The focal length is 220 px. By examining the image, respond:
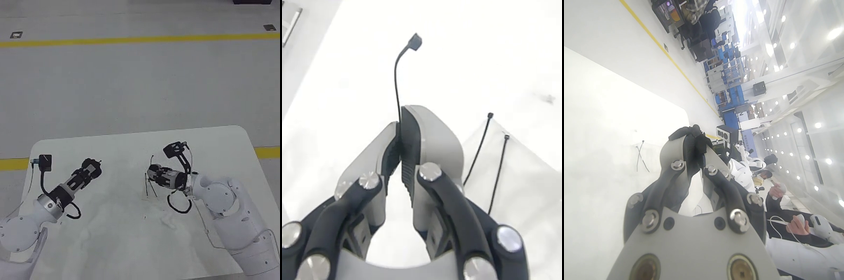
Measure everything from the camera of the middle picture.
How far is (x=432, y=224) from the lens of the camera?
9.0 centimetres

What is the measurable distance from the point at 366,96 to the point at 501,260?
36.0cm

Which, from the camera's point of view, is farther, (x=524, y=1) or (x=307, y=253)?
(x=524, y=1)

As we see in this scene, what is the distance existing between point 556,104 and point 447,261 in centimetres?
22.5

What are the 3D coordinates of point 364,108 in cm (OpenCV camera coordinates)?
(-10.5, -5.8, 38.2)

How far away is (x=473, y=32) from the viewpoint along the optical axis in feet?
0.981

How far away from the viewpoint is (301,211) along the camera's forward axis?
16.67 inches

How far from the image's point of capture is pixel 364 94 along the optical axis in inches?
15.32

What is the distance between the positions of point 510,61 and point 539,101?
2.37 inches

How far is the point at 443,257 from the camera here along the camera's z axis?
6.8cm

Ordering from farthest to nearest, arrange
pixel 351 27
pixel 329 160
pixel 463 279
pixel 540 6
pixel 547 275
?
pixel 351 27
pixel 329 160
pixel 540 6
pixel 547 275
pixel 463 279

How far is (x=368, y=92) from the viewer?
0.387 meters

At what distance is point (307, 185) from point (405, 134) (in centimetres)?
39.7

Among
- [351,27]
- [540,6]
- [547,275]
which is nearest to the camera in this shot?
[547,275]

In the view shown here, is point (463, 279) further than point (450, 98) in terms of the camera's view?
No

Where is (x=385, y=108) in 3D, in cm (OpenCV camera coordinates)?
(-6.3, -5.4, 35.6)

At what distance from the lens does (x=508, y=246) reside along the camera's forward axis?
7.2cm

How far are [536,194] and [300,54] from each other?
2.529 metres

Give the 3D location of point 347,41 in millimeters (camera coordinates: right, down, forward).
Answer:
(-169, -223, 453)

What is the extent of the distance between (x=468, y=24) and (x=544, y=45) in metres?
0.107

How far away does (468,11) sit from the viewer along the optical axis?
308 millimetres

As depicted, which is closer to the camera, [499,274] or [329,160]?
[499,274]

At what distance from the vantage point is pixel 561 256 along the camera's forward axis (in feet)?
0.711
